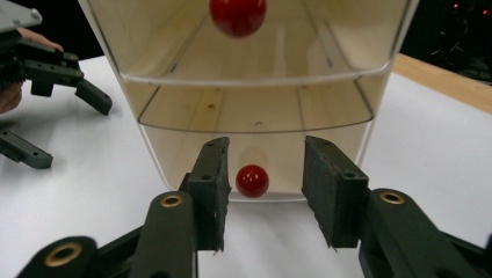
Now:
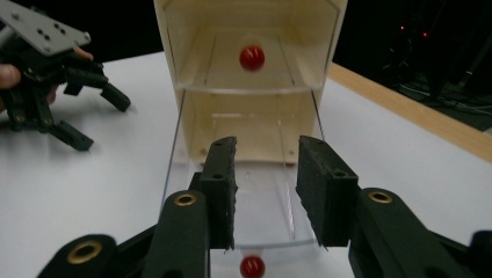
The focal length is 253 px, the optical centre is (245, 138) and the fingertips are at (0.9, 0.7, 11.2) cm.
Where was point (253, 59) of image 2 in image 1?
[234, 7]
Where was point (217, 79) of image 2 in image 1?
[197, 66]
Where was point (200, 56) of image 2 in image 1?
[178, 31]
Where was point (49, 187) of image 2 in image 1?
out of view
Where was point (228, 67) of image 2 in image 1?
[218, 49]
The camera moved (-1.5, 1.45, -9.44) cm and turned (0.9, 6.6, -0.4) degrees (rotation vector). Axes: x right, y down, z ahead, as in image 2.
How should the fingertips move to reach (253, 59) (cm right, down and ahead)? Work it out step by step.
Same point in image 1: (234, 7)
Lens distortion: small
Without the rotation = (234, 7) rotated by (-0.9, -6.6, 0.4) degrees = (206, 10)
Disparity in y = 10 - 59 = -49 px
Pixels from centre = 10 - 138 = -128 px
Depth = (focal length * move down - pixels from centre * move ahead) / disparity = (253 * 1.45 - (-128) * (-9.44)) / (-49) = (366.85 - 1208.32) / (-49) = -841.47 / (-49) = 17.2 cm
Right of the camera = (x - centre x) * depth / focal length = (253 - 245) * 17.2 / 253 = 0.5 cm
Down from the camera = (y - centre y) * depth / focal length = (59 - 138) * 17.2 / 253 = -5.4 cm
From the fingertips = (right, down, depth) - fingertips = (0.5, -5.4, 17.2) - (0.9, 0.7, 11.2) = (-0.4, -6.1, 6.0) cm
Would the fingertips close on that exact spot? no
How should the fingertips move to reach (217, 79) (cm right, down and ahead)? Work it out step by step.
Same point in image 1: (197, 66)
Lens distortion: small
Without the rotation = (197, 66) rotated by (-0.9, -6.6, 0.4) degrees = (167, 68)
Disparity in x = 167 - 217 = -50 px
Pixels from centre = 167 - 245 = -78 px
Depth = (focal length * move right - pixels from centre * move ahead) / disparity = (253 * (-1.5) - (-78) * (-9.44)) / (-50) = (-379.5 - 736.32) / (-50) = -1115.82 / (-50) = 22.3 cm
Right of the camera = (x - centre x) * depth / focal length = (217 - 245) * 22.3 / 253 = -2.5 cm
Down from the camera = (y - centre y) * depth / focal length = (79 - 138) * 22.3 / 253 = -5.2 cm
From the fingertips = (right, down, depth) - fingertips = (-2.5, -5.2, 22.3) - (0.9, 0.7, 11.2) = (-3.4, -5.9, 11.1) cm
Would the fingertips close on that exact spot? no
